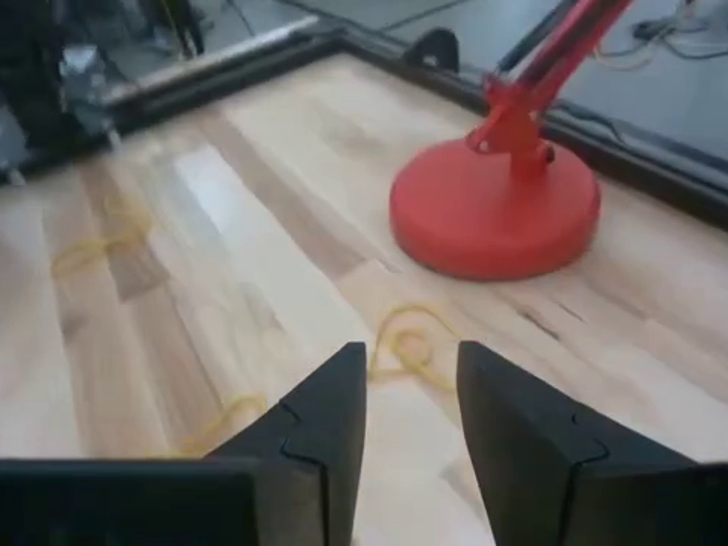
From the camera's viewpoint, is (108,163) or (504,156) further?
(108,163)

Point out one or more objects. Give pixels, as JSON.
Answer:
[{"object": "yellow band", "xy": [402, 342]}]

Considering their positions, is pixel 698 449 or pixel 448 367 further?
pixel 448 367

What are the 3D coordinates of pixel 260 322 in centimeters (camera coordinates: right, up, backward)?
(-6.8, -3.2, -32.5)

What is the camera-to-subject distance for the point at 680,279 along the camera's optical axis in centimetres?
29.7

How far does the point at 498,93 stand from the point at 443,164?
7.7 centimetres

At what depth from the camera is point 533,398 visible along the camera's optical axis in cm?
7.7

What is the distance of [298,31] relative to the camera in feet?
2.26

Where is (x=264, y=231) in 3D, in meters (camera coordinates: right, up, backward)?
(-0.080, 0.033, -0.396)

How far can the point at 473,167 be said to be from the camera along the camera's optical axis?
1.199 ft

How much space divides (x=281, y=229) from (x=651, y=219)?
270mm

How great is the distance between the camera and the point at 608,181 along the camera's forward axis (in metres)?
0.38

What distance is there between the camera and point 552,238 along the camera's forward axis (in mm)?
305

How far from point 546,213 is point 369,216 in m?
0.14

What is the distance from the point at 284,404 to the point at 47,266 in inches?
16.41

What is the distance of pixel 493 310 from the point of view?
303mm

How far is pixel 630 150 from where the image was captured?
36.8cm

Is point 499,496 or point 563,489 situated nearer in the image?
point 563,489
